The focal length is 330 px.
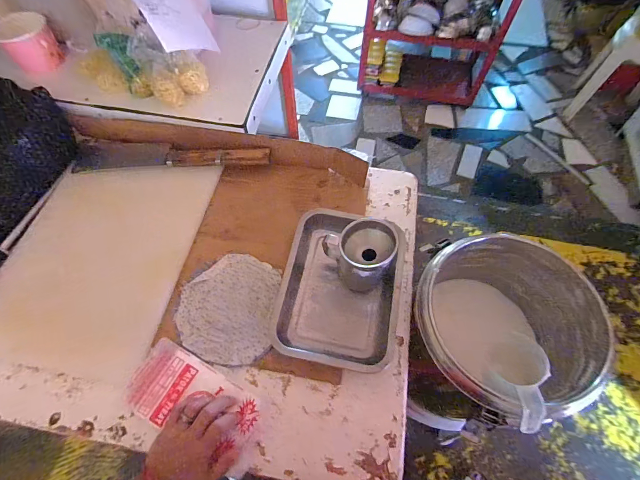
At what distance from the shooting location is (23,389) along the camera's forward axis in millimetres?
499

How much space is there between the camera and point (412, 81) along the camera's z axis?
188.3 centimetres

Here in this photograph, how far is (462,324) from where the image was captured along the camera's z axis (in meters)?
0.794

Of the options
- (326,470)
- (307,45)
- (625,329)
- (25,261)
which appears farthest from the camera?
(307,45)

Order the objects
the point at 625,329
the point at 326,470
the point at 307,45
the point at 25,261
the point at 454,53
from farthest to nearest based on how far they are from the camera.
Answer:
the point at 307,45
the point at 454,53
the point at 625,329
the point at 25,261
the point at 326,470

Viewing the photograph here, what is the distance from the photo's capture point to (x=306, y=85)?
1.977 meters

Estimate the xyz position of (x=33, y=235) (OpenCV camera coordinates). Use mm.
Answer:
(-527, -8, 608)

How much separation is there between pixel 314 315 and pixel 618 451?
1.245m

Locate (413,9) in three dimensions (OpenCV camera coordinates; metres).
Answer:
(0.464, -1.150, 1.648)

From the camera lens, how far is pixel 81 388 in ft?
1.649

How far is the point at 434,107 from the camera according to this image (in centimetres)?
186.8

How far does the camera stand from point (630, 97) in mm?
1701

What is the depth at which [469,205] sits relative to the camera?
5.285 ft

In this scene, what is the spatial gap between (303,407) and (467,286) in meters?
0.482

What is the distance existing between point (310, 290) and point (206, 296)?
6.86 inches

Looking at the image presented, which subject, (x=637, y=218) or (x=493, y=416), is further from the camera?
(x=637, y=218)

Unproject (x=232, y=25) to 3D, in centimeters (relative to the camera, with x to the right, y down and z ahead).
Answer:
(-21.3, -52.0, 80.3)

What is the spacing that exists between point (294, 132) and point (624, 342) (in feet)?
4.798

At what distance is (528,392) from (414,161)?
1.434m

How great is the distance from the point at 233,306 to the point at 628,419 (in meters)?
1.393

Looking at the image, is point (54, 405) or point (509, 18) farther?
point (509, 18)

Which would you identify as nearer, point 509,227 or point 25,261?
point 25,261

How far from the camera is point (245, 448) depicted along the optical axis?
0.456 meters
